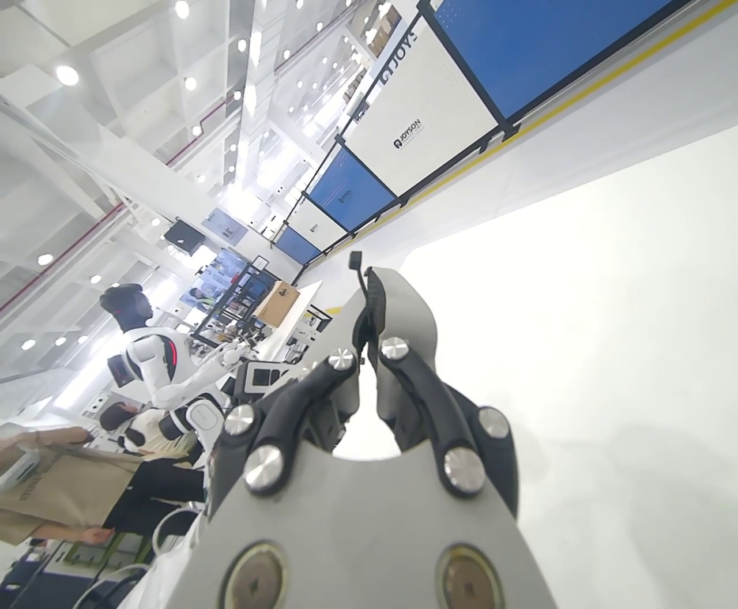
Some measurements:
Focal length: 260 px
<question>Point (x=339, y=101) — depth?</question>
<answer>Around 5.00 m.</answer>
<question>What's the camera depth reading for point (x=381, y=155)?</question>
<answer>Around 2.80 m.</answer>
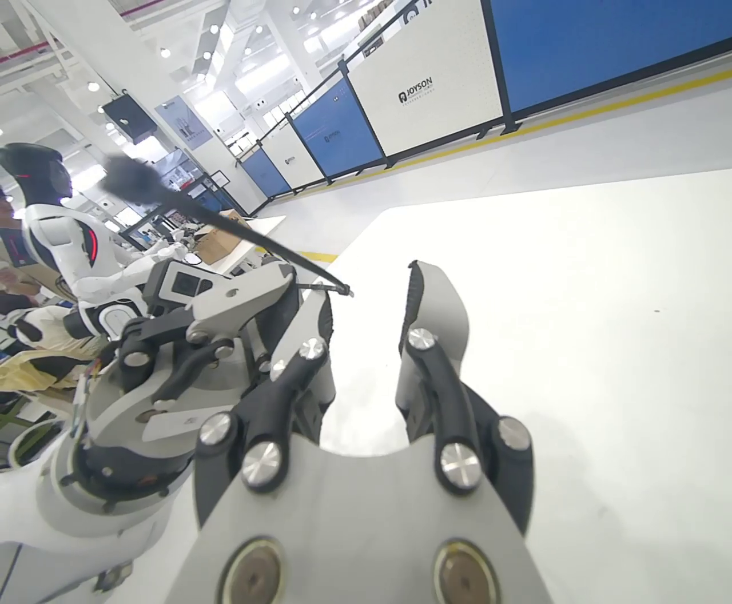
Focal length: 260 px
<question>Point (x=582, y=369) — depth?</question>
<answer>Around 0.24 m.</answer>
<question>What's the camera depth reading for point (x=490, y=323)?</question>
<answer>Around 0.32 m.</answer>
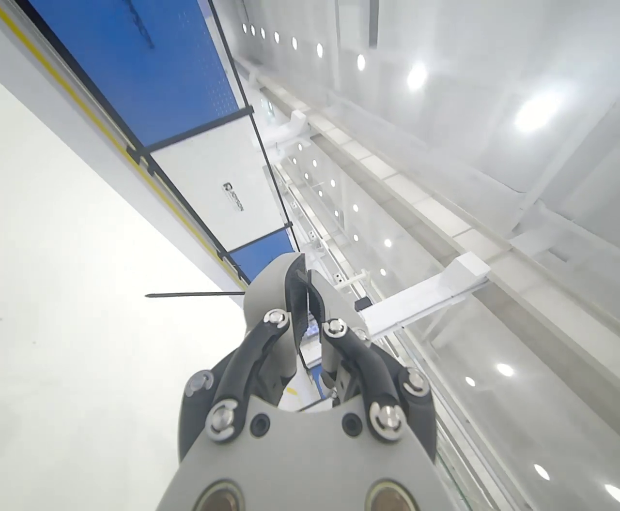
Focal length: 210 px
<question>Point (x=532, y=483) — depth?</question>
<answer>Around 3.13 m.</answer>
<question>What's the camera depth reading for point (x=295, y=180)?</question>
<answer>Around 6.21 m.</answer>
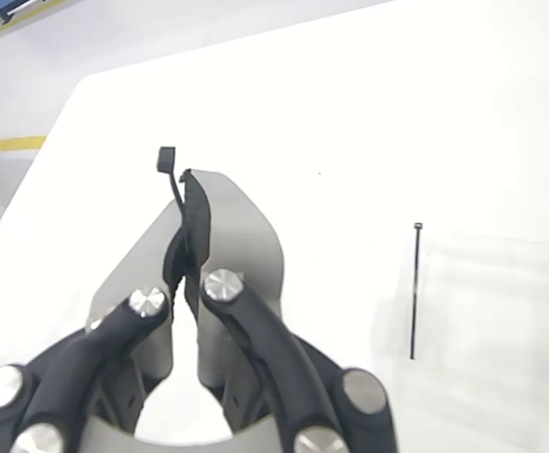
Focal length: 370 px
<question>Point (x=436, y=259) — depth?</question>
<answer>Around 0.32 m.</answer>
<question>What's the camera depth reading for point (x=316, y=70)?</question>
<answer>Around 0.43 m.</answer>
